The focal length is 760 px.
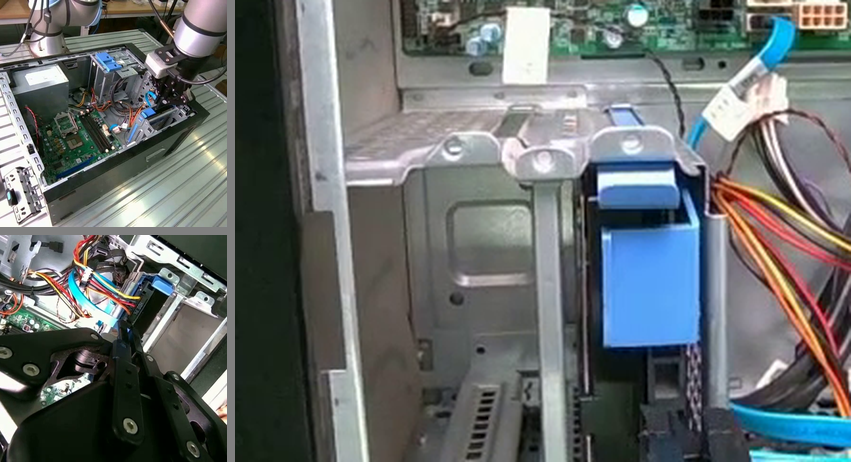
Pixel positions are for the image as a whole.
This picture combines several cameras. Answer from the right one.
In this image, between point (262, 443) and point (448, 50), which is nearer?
point (262, 443)

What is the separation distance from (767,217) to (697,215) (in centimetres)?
9.2

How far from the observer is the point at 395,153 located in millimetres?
171

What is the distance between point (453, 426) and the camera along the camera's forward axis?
291mm

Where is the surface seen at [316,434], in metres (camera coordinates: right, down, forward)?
(-0.043, 0.039, 0.158)

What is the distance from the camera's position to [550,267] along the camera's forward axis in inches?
6.50

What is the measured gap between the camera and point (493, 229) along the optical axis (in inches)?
12.68

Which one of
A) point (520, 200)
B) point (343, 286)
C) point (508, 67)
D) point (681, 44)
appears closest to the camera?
point (343, 286)

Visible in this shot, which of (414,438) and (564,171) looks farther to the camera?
(414,438)

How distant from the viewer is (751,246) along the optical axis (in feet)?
0.83

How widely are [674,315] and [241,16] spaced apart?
0.335ft

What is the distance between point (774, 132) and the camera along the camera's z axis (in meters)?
0.28

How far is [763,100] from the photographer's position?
287 mm

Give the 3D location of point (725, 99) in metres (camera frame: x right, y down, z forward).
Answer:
(0.059, -0.043, 0.240)

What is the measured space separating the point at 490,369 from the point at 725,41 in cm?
16.7

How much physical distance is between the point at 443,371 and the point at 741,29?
7.37 inches

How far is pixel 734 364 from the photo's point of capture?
33.1 cm
